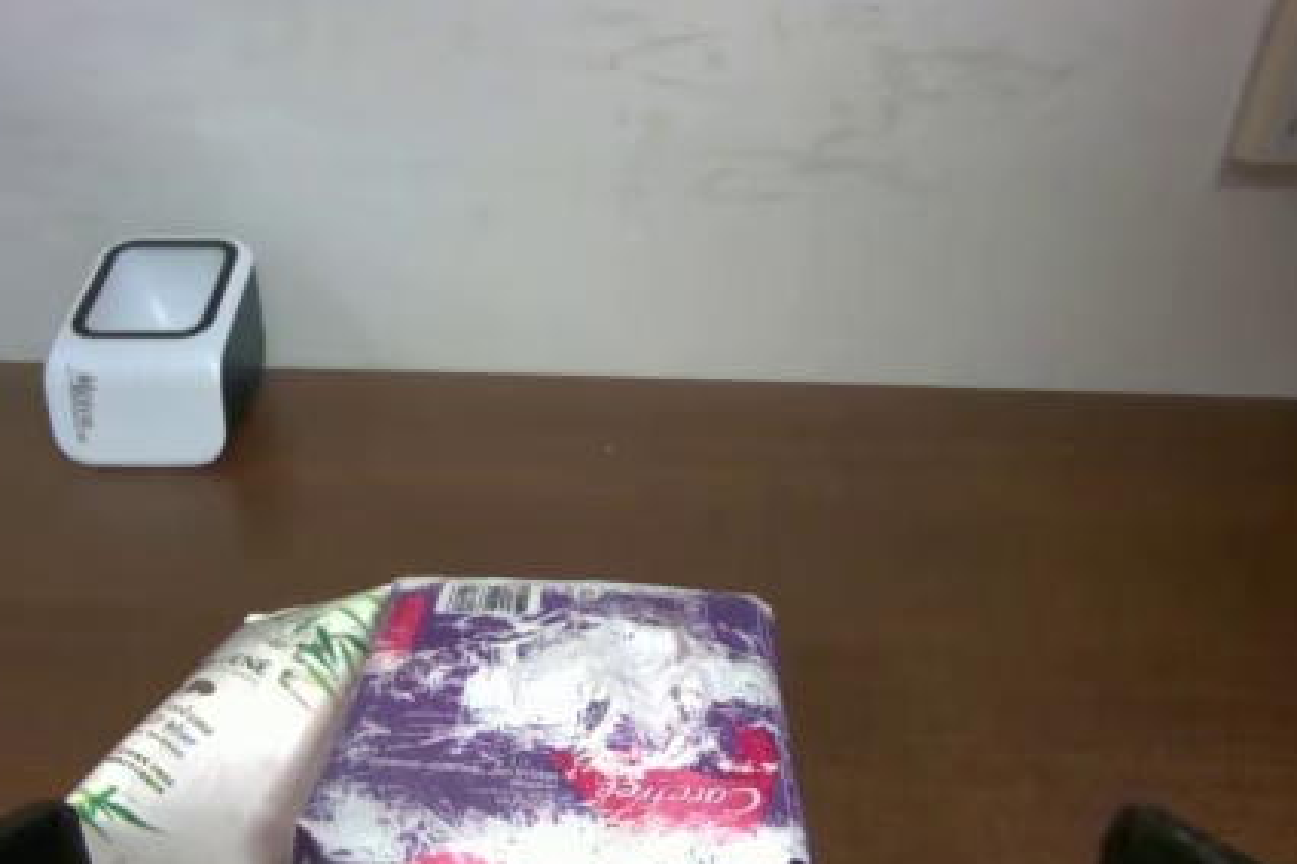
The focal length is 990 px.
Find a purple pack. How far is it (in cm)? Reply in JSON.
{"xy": [547, 838], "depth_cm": 24.1}
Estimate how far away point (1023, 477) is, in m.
0.524
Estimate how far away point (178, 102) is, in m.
0.562
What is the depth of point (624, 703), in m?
0.273
